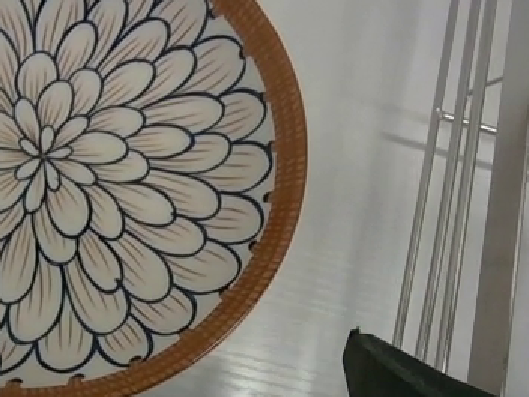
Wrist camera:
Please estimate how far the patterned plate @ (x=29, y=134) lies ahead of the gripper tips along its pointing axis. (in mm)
Close to 117 millimetres.
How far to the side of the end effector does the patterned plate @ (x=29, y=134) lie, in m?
Maybe 0.059 metres left.
